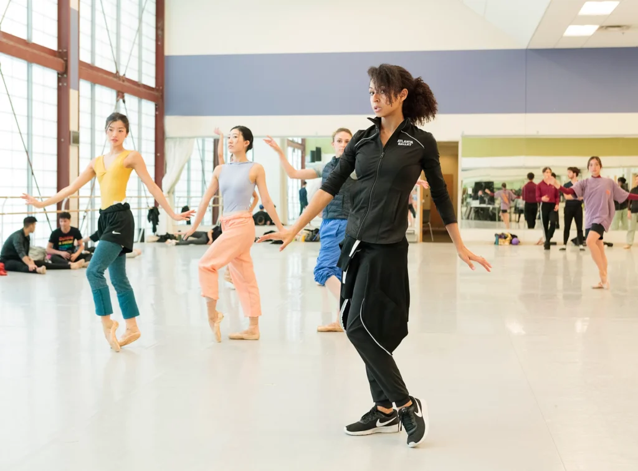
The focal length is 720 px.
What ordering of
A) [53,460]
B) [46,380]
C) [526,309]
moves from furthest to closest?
[526,309], [46,380], [53,460]

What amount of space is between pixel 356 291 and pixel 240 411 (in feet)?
3.26

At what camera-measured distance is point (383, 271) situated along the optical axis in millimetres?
3387

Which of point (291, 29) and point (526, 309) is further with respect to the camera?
point (291, 29)

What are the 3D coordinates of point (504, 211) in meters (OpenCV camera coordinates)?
(4.87, -0.63, 18.98)

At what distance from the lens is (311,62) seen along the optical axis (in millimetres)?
19438

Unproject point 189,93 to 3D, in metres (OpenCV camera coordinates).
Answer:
(-3.57, -3.91, 19.91)

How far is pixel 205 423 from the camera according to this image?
364 cm

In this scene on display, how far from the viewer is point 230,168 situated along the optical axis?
589 cm

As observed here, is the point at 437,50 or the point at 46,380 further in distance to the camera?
the point at 437,50

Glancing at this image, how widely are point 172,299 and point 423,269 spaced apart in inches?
202

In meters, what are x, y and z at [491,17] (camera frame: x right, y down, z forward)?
(4.30, -5.44, 18.11)

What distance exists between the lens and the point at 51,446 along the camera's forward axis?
328cm

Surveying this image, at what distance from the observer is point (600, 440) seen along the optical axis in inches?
136

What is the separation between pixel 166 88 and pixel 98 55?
3635 mm

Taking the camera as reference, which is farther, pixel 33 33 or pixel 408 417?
pixel 33 33

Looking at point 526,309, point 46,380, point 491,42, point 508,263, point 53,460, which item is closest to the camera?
point 53,460

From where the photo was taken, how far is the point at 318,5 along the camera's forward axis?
1939 centimetres

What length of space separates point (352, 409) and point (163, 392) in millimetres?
1133

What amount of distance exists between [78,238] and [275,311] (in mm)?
5854

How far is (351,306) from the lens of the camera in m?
3.46

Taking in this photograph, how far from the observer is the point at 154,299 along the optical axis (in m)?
7.98

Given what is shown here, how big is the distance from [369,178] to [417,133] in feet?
1.05
